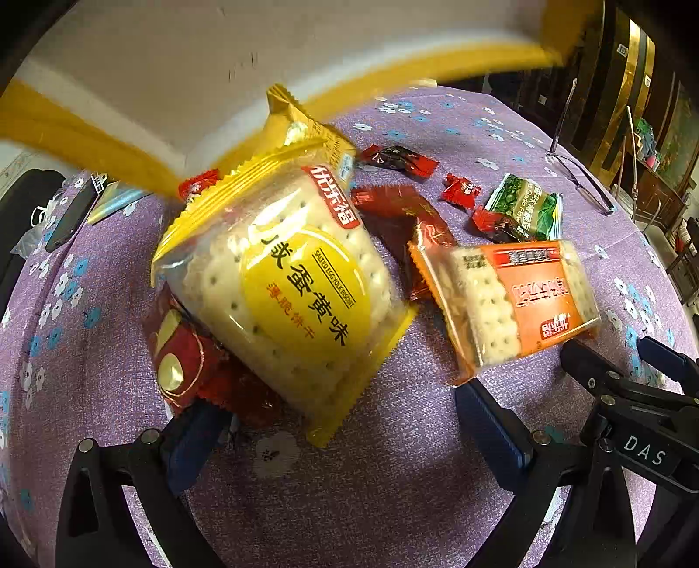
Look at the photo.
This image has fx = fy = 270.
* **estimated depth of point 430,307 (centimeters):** 14
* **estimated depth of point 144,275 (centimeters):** 15
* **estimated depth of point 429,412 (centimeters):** 11
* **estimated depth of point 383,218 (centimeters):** 14
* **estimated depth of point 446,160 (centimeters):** 23
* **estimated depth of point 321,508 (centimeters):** 8
